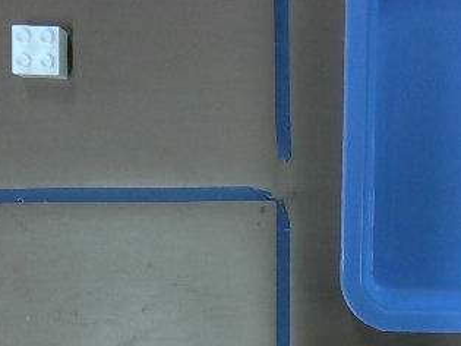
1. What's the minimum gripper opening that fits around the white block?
About 35 mm
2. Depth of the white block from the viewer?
About 454 mm
